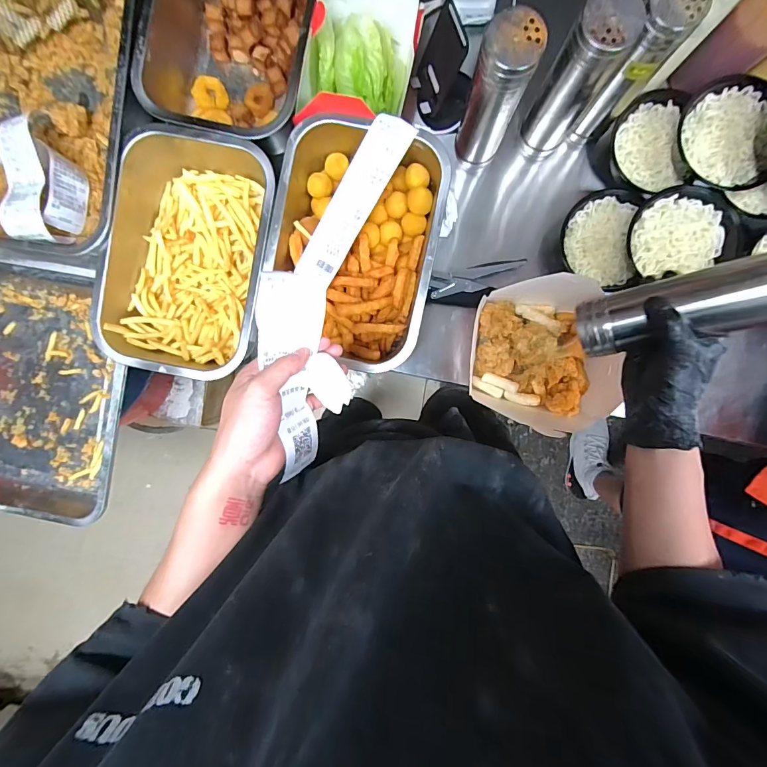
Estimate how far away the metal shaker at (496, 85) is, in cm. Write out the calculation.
Opposite edges: (529, 7), (460, 160)
True span ≈ 20.7 cm
Apparent span = √((529 − 460)² + (160 − 7)²) = 168 px
Focal length ≈ 400 px
Distance = focal length × true span / apparent span = 400 × 20.7 / 168 = 49.3 cm
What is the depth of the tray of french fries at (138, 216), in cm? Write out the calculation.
Opposite edges: (205, 132), (164, 373)
True span ≈ 34.6 cm
Apparent span = √((205 − 164)² + (373 − 132)²) = 244 px
Distance = focal length × true span / apparent span = 400 × 34.6 / 244 = 56.7 cm
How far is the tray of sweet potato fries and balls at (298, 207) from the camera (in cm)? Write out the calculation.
Opposite edges: (417, 130), (367, 372)
True span ≈ 33.8 cm
Apparent span = √((417 − 367)² + (372 − 130)²) = 247 px
Distance = focal length × true span / apparent span = 400 × 33.8 / 247 = 54.7 cm
